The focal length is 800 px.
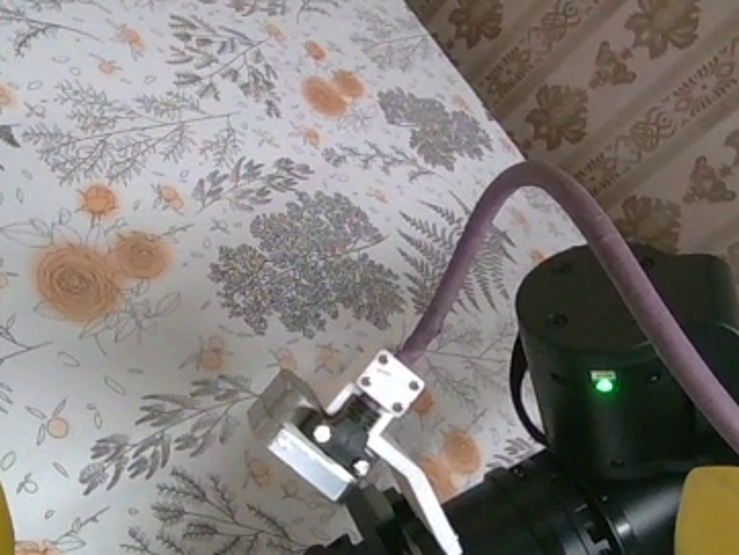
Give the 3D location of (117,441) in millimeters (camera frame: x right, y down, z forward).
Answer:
(-114, 73, 360)

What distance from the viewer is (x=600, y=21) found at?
29.75 inches

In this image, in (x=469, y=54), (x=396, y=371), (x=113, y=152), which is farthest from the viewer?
(x=469, y=54)

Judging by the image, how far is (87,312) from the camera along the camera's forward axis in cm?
38.6

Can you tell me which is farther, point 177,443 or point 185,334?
point 185,334

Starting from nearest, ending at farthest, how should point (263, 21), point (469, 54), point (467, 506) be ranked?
point (467, 506) → point (263, 21) → point (469, 54)

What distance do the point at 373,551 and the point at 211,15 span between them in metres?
0.435

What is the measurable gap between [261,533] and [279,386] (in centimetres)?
12.0

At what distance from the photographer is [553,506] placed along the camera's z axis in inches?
11.48

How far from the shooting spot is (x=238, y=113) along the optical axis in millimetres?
539

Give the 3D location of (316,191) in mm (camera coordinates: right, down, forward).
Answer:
(-37, -59, 543)

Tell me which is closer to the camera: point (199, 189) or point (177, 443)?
point (177, 443)

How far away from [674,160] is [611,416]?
54.8cm

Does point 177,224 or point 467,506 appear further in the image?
point 177,224

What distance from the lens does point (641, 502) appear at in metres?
0.286

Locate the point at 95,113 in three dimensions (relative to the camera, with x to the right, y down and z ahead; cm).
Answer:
(-16.3, -9.7, 46.0)

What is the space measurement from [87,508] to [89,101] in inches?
9.54

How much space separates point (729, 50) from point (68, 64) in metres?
0.550

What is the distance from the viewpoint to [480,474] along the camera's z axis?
1.601ft

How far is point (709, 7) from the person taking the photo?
2.278ft

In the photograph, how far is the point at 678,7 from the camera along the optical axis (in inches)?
27.94

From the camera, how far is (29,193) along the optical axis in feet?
1.318

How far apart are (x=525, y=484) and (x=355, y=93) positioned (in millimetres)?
414
